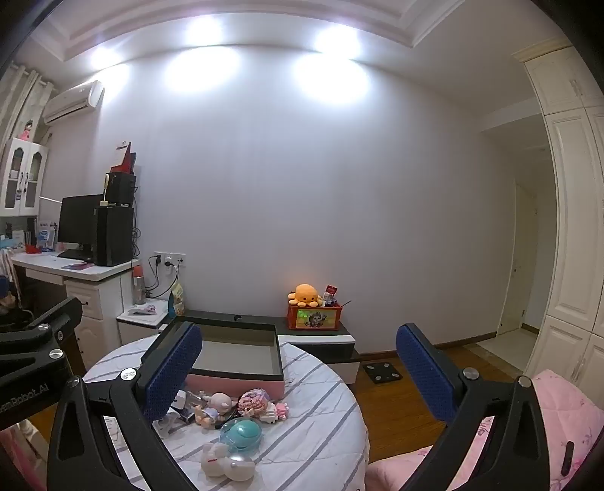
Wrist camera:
Query: Tell me the distance between the spot at pixel (171,354) and the spot at pixel (406,315). (Unit: feet)
Result: Straight line: 6.6ft.
Query: Along the viewing direction, how far away is the spot at pixel (168,152)? (Unit: feet)
Result: The depth is 4.4ft.
Query: Give the depth of the spot at pixel (406,315) relative to the camera. (Unit: feet)
Result: 5.9ft.
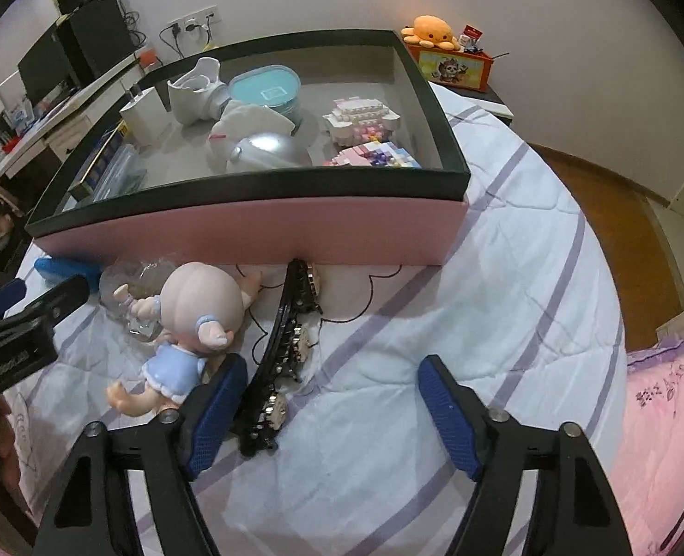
Query: Tell me the distance between the spot at pixel (461,328) and the spot at pixel (389,520). (Unit: feet)
Result: Straight line: 0.3ft.
Query: Along the viewing direction, how far away is the spot at pixel (461,328)? (Unit: feet)
Result: The depth is 0.4ft.
Query: Give the depth of the spot at pixel (256,149) relative to the camera. (Unit: feet)
Result: 0.4ft.
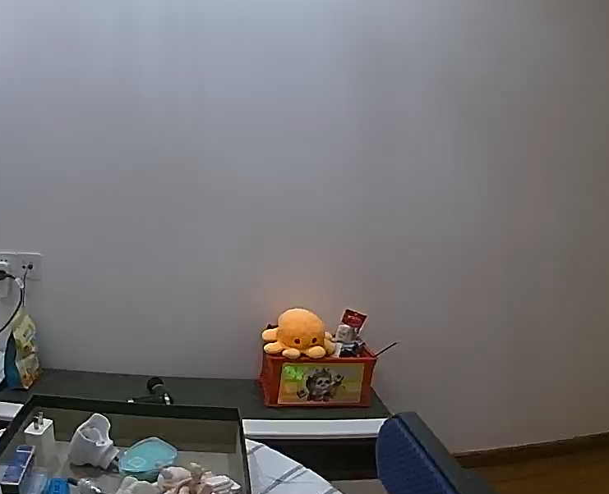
Query: Tell me the distance between the spot at pixel (362,254) and the spot at pixel (383,81). (Unit: feet)
Result: Straight line: 1.9ft.
Query: Along the viewing direction, how far away is the spot at pixel (99,342)? (Unit: feet)
Result: The depth is 5.0ft.
Query: Give the depth of the spot at pixel (362,254) relative to the camera. (Unit: feet)
Result: 5.5ft.
